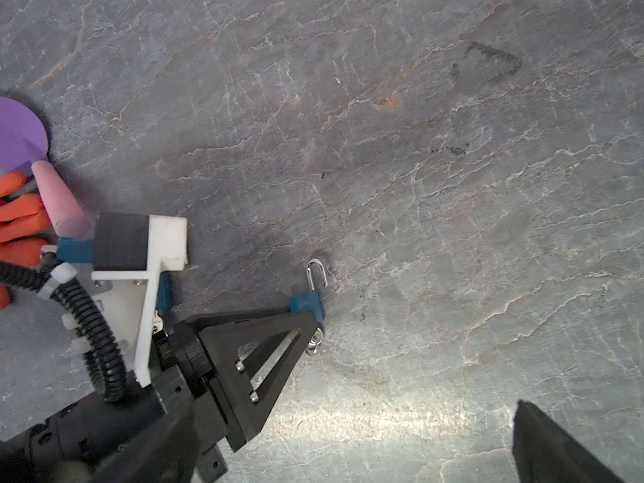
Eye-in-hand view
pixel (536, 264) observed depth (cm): 21.7
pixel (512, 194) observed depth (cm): 22.3
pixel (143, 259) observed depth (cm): 19.0
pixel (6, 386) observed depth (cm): 40.1
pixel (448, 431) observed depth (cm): 23.7
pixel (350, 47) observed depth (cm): 26.5
